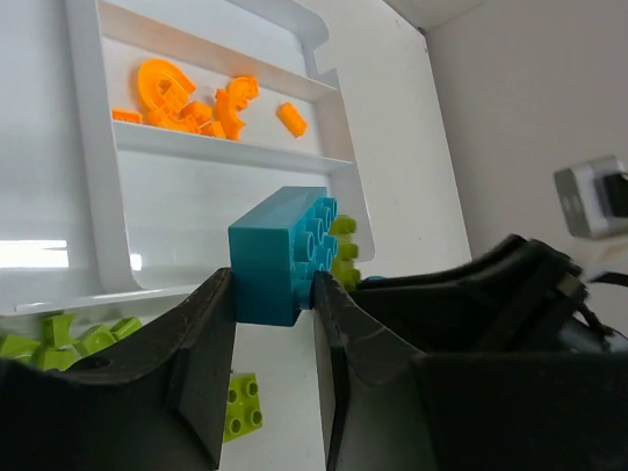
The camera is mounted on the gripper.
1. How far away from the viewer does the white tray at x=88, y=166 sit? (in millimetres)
267 mm
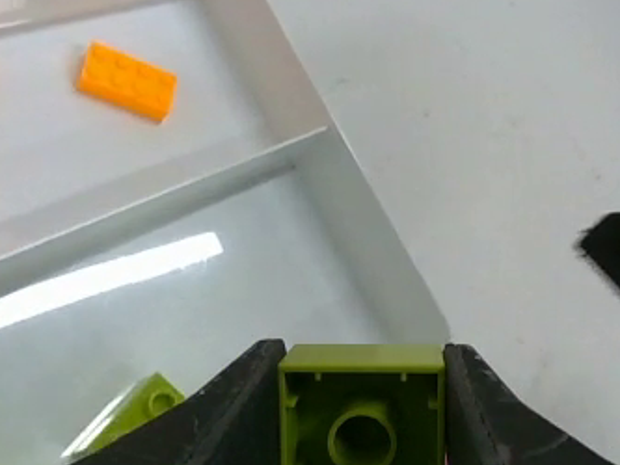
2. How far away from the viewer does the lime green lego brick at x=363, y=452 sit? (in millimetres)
135 mm
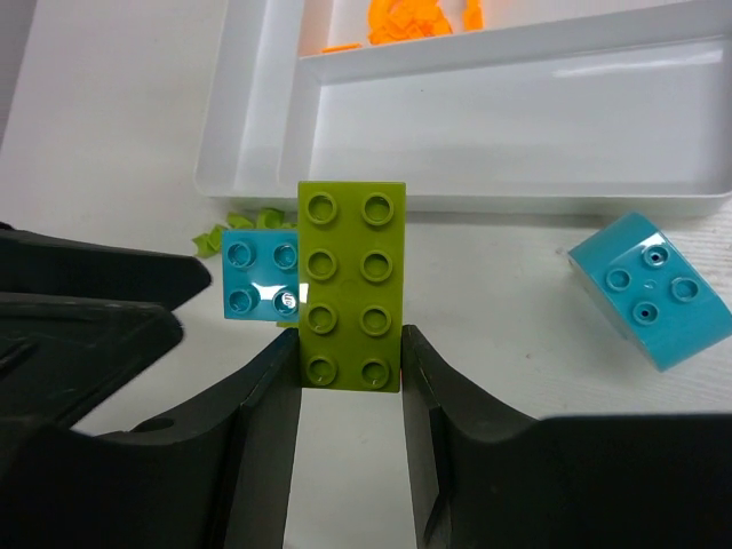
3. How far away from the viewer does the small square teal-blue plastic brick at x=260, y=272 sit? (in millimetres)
154 mm
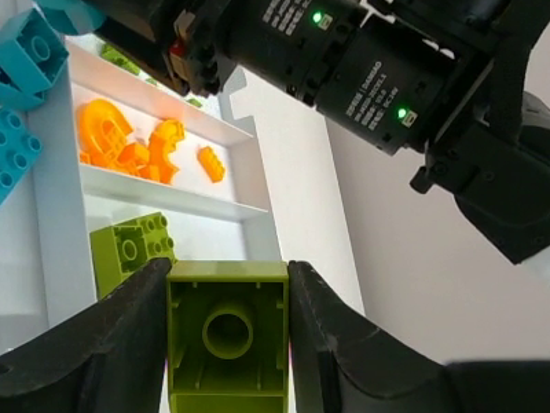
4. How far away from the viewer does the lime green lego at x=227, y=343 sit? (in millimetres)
135 mm
